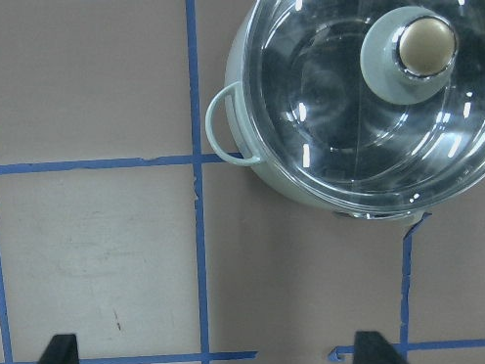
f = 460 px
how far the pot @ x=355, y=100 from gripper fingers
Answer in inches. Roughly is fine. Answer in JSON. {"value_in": 15}
